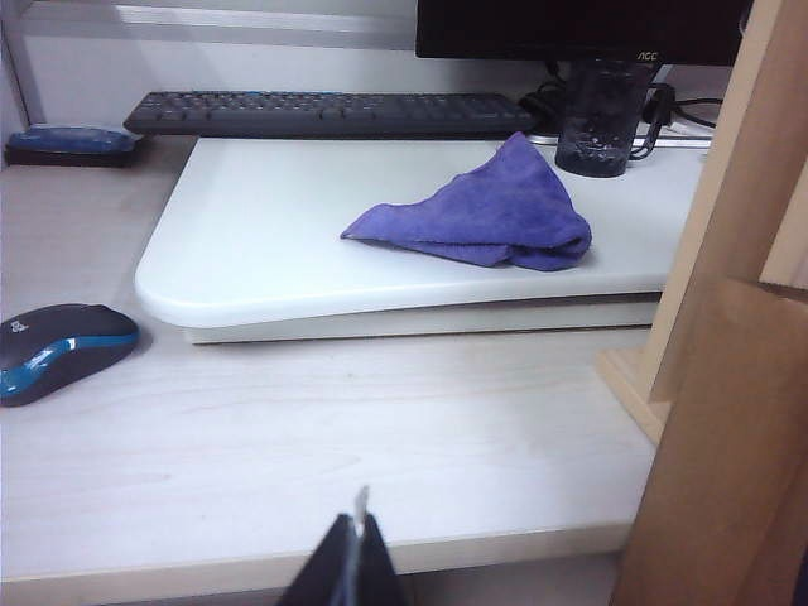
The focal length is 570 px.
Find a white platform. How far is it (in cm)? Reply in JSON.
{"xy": [245, 253], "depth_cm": 39.1}
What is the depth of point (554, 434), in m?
0.34
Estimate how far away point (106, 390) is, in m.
0.35
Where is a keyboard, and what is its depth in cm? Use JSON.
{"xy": [200, 112], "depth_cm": 63.9}
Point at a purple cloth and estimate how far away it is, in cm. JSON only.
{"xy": [503, 211], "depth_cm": 39.9}
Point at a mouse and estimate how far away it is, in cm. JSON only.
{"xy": [54, 346], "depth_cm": 33.6}
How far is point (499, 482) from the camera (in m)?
0.31
